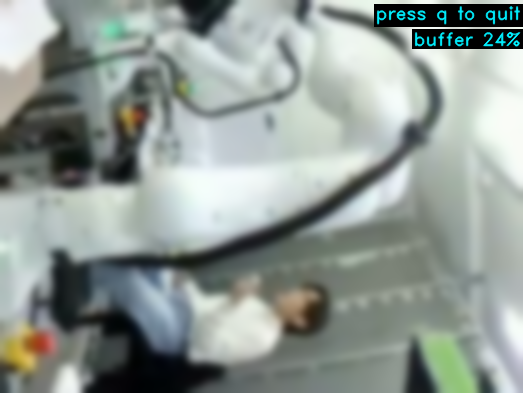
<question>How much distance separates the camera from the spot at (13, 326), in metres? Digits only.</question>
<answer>1.19</answer>
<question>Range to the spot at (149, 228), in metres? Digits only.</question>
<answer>1.06</answer>
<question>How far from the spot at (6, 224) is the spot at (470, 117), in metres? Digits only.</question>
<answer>3.54</answer>
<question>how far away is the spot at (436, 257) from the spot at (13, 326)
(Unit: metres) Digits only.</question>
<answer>4.27</answer>
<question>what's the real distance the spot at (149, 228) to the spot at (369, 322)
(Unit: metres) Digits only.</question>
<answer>3.88</answer>
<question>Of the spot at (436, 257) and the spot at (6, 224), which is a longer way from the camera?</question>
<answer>spot at (436, 257)</answer>
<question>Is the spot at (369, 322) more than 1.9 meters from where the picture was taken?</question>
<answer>yes</answer>
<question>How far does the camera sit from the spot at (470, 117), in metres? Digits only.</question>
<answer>4.18</answer>
